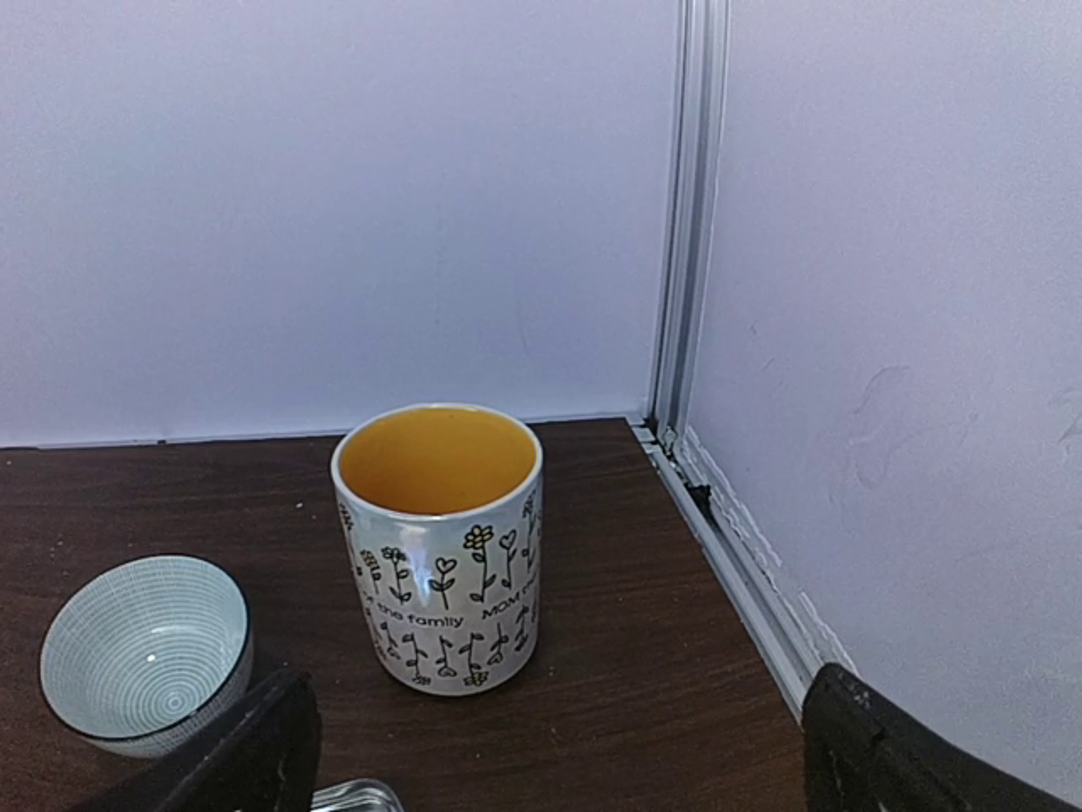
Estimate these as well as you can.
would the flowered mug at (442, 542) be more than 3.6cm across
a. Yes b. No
a

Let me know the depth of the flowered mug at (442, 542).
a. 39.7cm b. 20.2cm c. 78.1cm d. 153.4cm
b

